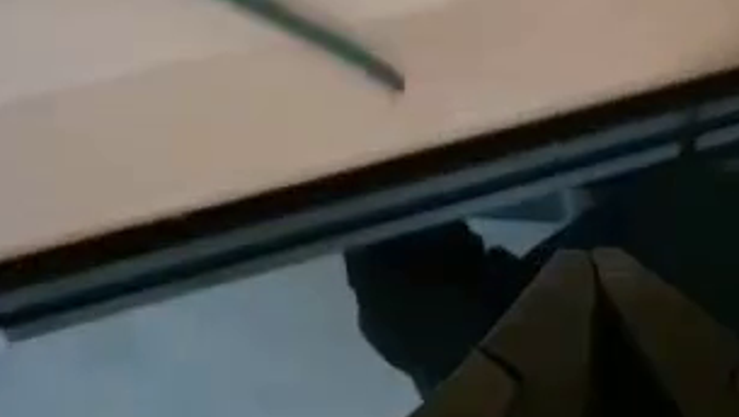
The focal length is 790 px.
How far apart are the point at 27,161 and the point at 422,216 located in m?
0.11

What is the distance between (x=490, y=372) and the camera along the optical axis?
0.225 ft

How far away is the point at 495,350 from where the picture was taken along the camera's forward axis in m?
0.07

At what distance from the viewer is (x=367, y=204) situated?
251 mm

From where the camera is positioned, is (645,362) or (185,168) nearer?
(645,362)

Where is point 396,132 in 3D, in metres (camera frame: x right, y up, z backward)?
(0.009, 0.024, -0.242)

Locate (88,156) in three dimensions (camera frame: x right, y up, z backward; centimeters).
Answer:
(-7.5, 1.5, -22.7)

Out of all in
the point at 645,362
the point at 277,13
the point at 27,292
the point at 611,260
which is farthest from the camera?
the point at 27,292

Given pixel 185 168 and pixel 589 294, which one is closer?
pixel 589 294

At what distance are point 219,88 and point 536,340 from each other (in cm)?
16.6

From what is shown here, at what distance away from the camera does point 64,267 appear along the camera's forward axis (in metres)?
0.25

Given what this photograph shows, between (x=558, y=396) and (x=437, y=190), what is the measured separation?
0.19m

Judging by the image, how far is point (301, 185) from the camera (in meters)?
0.25

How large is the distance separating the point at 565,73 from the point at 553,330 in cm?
18.0

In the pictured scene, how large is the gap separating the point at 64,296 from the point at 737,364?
0.722 feet

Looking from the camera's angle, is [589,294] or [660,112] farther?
[660,112]

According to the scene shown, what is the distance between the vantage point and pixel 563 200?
0.891 feet

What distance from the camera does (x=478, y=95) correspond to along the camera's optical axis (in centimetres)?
24.0

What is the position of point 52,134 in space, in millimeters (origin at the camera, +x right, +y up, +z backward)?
(-83, 20, -222)

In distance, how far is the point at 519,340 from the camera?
7.4cm

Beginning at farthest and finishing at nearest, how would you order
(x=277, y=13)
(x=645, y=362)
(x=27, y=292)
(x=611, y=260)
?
1. (x=27, y=292)
2. (x=277, y=13)
3. (x=611, y=260)
4. (x=645, y=362)

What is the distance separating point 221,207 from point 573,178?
11.5cm

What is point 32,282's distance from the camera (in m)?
0.25
